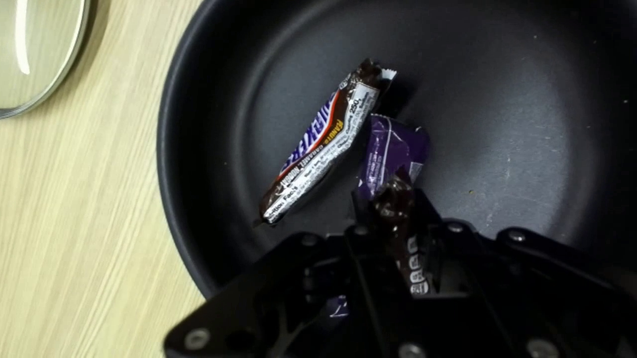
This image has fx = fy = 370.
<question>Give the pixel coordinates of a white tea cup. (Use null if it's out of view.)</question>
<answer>null</answer>
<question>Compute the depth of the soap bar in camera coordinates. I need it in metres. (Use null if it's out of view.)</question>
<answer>null</answer>
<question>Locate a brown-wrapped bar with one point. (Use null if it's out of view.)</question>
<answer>[400, 229]</answer>
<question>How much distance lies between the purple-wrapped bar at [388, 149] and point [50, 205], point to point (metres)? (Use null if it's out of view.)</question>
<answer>Approximately 0.333 meters</answer>
